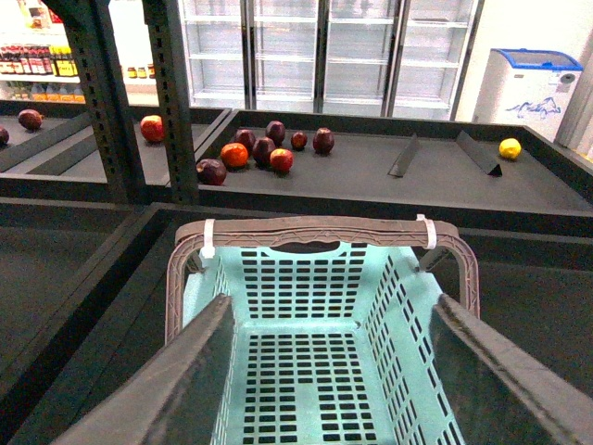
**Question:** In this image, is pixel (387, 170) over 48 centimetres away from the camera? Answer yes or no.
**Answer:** Yes

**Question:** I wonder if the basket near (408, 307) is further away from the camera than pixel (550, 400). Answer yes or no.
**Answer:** Yes

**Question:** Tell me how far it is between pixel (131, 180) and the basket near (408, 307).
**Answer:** 69.1 centimetres

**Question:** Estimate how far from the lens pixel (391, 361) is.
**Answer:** 49.5 centimetres

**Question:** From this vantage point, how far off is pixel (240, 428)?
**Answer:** 47.4 centimetres

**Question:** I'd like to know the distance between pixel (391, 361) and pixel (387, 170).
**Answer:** 81.0 centimetres

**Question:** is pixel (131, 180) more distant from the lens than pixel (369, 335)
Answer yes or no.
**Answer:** Yes

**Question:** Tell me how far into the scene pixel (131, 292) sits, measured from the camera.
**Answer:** 66.5 centimetres

